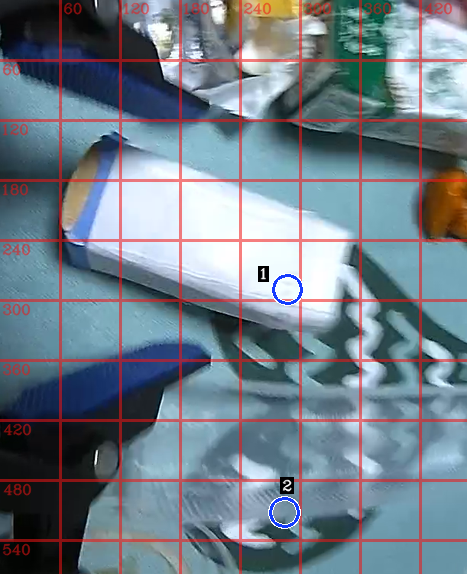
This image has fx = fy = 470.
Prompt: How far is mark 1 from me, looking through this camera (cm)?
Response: 14 cm

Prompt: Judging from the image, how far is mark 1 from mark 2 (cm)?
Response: 10 cm

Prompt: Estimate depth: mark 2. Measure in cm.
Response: 18 cm

